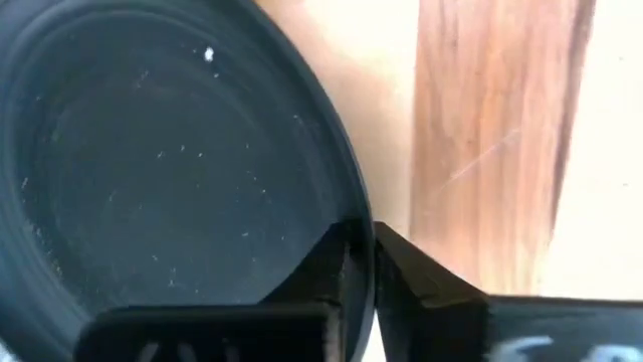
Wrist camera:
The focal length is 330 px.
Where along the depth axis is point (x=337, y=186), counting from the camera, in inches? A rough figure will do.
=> 4 in
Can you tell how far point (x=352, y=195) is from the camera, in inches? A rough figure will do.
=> 4 in
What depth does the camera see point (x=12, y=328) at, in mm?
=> 144 mm
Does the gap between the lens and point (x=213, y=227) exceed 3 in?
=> Yes
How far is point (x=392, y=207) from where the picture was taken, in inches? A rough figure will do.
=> 4 in
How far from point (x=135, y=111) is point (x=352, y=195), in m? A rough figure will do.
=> 0.08 m
